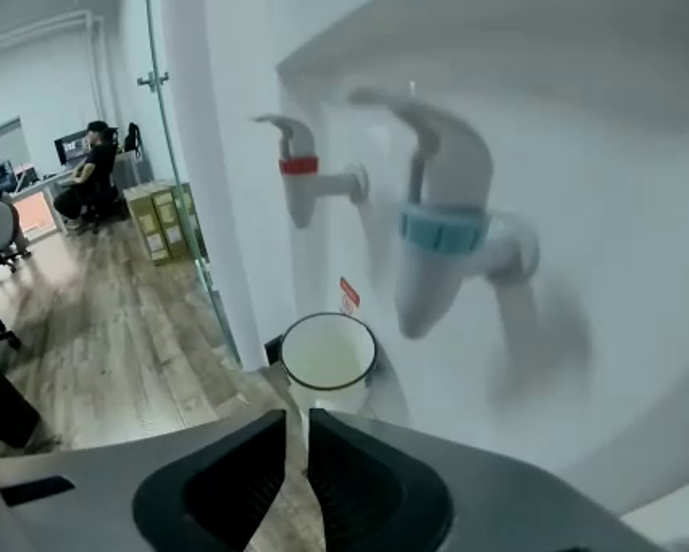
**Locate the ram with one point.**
Not in the image.

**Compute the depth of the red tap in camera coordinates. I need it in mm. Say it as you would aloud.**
One hundred thirty-eight millimetres.

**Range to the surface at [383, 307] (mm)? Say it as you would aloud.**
One hundred eighty millimetres.

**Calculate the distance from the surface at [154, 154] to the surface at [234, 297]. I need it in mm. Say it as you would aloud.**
Two thousand three hundred sixty-six millimetres.

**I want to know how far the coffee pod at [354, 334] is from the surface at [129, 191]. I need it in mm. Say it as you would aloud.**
Not in view.

